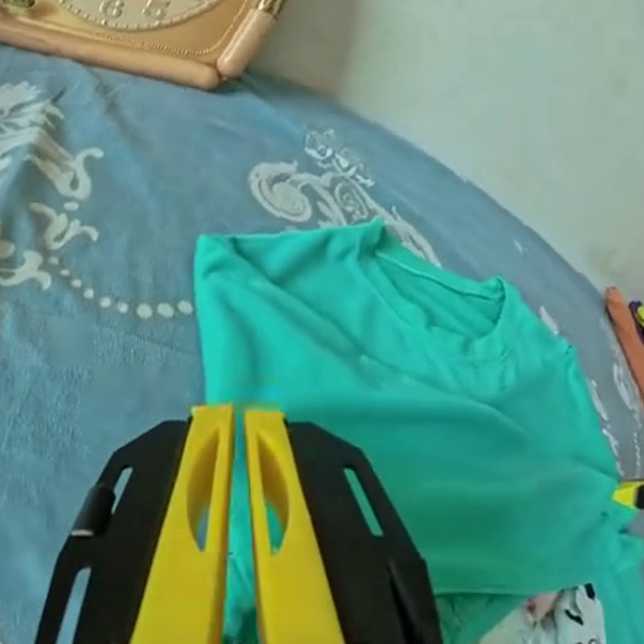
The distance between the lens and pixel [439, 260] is 73.8 cm.
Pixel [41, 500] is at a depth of 22.2 cm.
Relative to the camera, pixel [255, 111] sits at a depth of 73.2 cm.
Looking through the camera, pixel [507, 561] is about 38.2 cm away.
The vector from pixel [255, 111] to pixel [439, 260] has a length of 42.6 cm.
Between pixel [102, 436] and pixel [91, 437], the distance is 0.9 cm.
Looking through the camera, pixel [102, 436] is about 27.6 cm away.
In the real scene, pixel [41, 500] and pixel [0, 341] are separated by 14.2 cm, point to point.
